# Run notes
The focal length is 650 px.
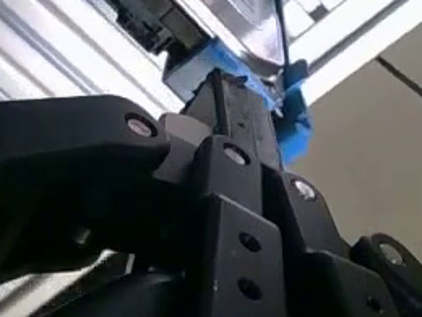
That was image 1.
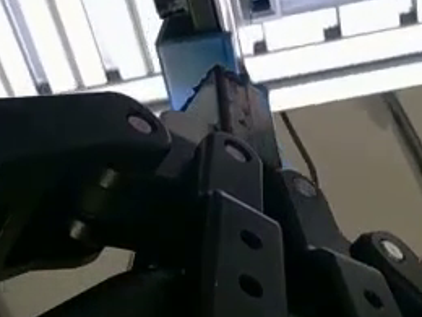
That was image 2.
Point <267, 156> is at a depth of 0.137 metres.
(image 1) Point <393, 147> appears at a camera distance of 1.327 metres.
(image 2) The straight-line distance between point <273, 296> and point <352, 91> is 0.276 metres.
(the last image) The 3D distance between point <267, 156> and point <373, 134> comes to 1.208 metres.
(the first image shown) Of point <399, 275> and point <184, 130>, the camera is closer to point <399, 275>.
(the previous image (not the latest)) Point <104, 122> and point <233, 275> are 0.037 metres apart.
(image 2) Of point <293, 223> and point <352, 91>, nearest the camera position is point <293, 223>.
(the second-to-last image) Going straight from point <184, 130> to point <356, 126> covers 1.206 metres.
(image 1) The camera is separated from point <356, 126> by 1.297 metres.
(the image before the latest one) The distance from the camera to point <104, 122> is 0.107 metres.
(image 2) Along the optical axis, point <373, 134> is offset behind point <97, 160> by 1.199 metres.
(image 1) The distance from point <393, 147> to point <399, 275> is 1.266 metres.
